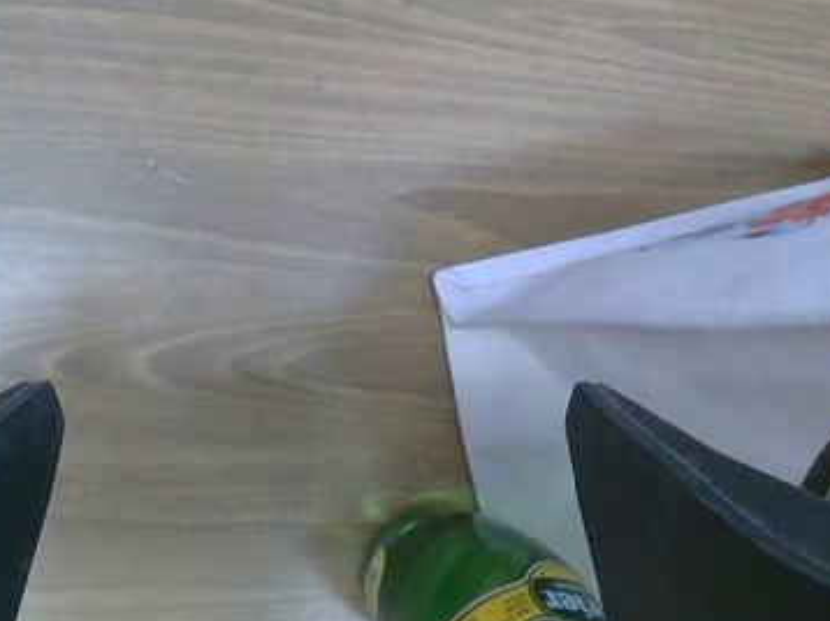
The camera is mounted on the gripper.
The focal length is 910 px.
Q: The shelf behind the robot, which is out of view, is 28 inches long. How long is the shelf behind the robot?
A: 28 inches
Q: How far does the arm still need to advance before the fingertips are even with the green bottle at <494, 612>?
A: About 0.024 m, forward only.
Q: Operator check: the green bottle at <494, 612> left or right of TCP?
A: For the green bottle at <494, 612>, it's right.
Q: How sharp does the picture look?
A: Slightly soft and blurry
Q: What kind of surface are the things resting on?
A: A wood-grain surface
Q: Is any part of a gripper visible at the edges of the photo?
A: Yes, dark gripper fingers show at the left and right edges.
